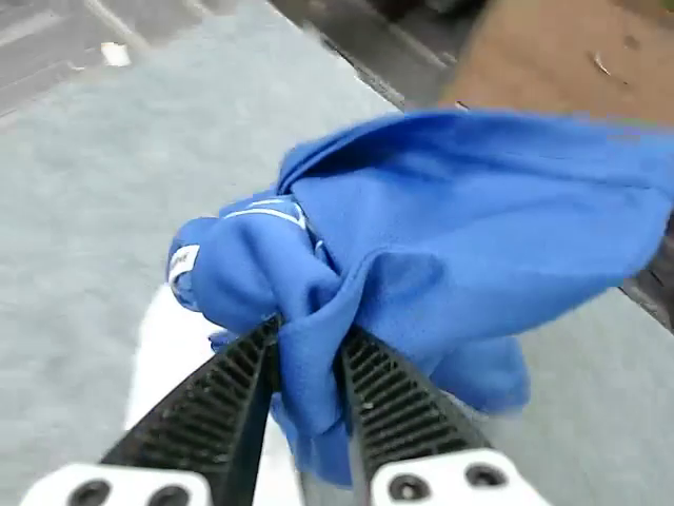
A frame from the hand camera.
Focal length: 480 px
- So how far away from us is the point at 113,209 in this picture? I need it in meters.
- Close to 0.376 meters.
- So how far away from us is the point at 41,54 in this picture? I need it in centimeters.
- The depth is 109.0 centimeters.
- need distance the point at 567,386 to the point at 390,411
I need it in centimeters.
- That's roughly 32.1 centimeters.
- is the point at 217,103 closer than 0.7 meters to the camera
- yep
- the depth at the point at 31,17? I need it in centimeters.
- About 113.4 centimeters from the camera.
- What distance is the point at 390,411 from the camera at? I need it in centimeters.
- I'd estimate 9.1 centimeters.
